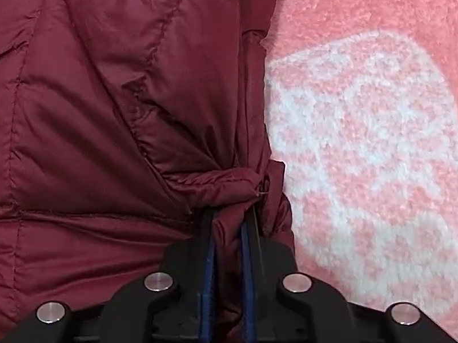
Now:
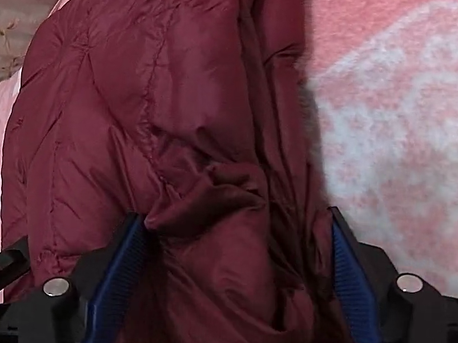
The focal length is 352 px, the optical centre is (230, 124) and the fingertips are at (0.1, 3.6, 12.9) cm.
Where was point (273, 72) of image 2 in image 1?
[248, 46]
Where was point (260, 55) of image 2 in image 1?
[239, 27]
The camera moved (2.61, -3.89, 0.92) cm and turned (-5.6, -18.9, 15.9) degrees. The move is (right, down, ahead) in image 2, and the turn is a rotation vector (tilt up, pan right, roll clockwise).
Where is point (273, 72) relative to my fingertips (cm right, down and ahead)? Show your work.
In image 1: (248, 46)
Lens distortion: small
Without the rotation = (248, 46) rotated by (5.6, 18.9, -15.9) degrees = (341, -16)
Shift in y = -16 - 72 = -88 px
Pixels from centre = -16 - 124 = -140 px
Depth = (focal length * move down - pixels from centre * move ahead) / shift = (352 * (-3.89) - (-140) * 0.92) / (-88) = (-1369.28 - (-128.8)) / (-88) = -1240.48 / (-88) = 14.1 cm
Right of the camera = (x - centre x) * depth / focal length = (273 - 230) * 14.1 / 352 = 1.7 cm
Down from the camera = (y - centre y) * depth / focal length = (72 - 124) * 14.1 / 352 = -2.1 cm
From the fingertips = (right, down, depth) - fingertips = (1.7, -2.1, 14.1) - (0.1, 3.6, 12.9) = (1.6, -5.7, 1.2) cm
Would the fingertips close on that exact spot? no
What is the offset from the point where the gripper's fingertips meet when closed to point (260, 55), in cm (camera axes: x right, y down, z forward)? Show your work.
In image 1: (239, 27)
Lens distortion: small
Without the rotation = (239, 27) rotated by (5.6, 18.9, -15.9) degrees = (326, -33)
Shift in y = -33 - 55 = -88 px
Pixels from centre = -33 - 124 = -157 px
Depth = (focal length * move down - pixels from centre * move ahead) / shift = (352 * (-3.89) - (-157) * 0.92) / (-88) = (-1369.28 - (-144.44)) / (-88) = -1224.84 / (-88) = 13.9 cm
Right of the camera = (x - centre x) * depth / focal length = (260 - 230) * 13.9 / 352 = 1.2 cm
Down from the camera = (y - centre y) * depth / focal length = (55 - 124) * 13.9 / 352 = -2.7 cm
From the fingertips = (right, down, depth) - fingertips = (1.2, -2.7, 13.9) - (0.1, 3.6, 12.9) = (1.1, -6.3, 1.0) cm
Would the fingertips close on that exact spot? no
